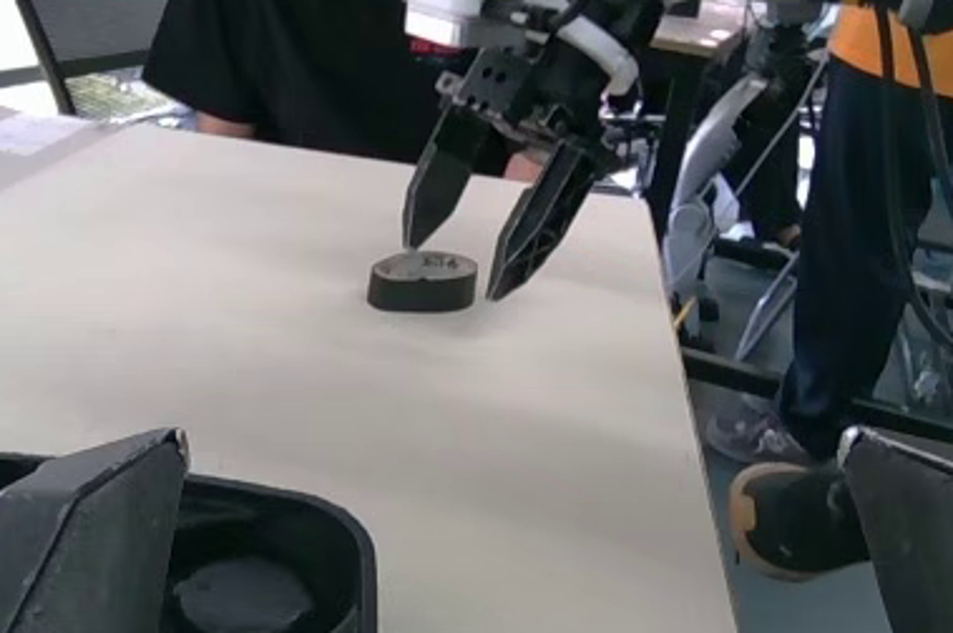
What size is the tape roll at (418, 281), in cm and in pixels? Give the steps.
Real size ~ 5.3 cm
Edge pixels: (368, 281), (476, 281)
Size in the image = 476 - 368 = 108 px
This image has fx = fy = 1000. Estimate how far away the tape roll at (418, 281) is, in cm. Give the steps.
Distance from the camera = focal length * real size / size in the image = 1000 * 5.3 / 108 = 49.1 cm
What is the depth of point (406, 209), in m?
0.489
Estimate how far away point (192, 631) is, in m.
0.249
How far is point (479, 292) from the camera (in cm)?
52.3
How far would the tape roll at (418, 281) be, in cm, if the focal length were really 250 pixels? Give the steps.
Distance from the camera = focal length * real size / size in the image = 250 * 5.3 / 108 = 12.3 cm
